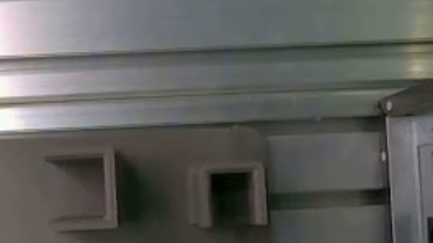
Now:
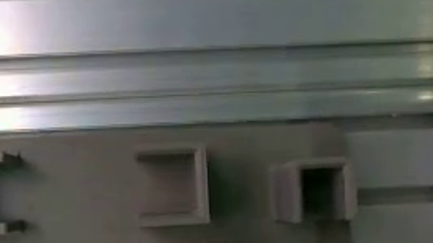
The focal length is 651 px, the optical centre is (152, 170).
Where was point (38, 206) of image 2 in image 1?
out of view
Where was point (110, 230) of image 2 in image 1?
[29, 234]
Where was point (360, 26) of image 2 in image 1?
[282, 30]
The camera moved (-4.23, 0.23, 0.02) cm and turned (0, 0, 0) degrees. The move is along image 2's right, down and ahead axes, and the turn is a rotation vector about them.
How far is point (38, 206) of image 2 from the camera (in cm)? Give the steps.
Match in image 1: out of view, so can't triangulate
Depth by eye ≈ 33.7 cm
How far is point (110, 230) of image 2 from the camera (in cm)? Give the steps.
Match in image 1: (29, 234)
Lens distortion: small
Corrected for the turn = (29, 234) rotated by (0, 0, 0) degrees = (29, 234)
Shift in x = 29 - 110 = -81 px
Pixels from centre = 29 - 152 = -123 px
Depth = (focal length * move right - pixels from centre * move ahead) / shift = (651 * (-4.23) - (-123) * 0.02) / (-81) = (-2753.73 - (-2.46)) / (-81) = -2751.27 / (-81) = 34.0 cm
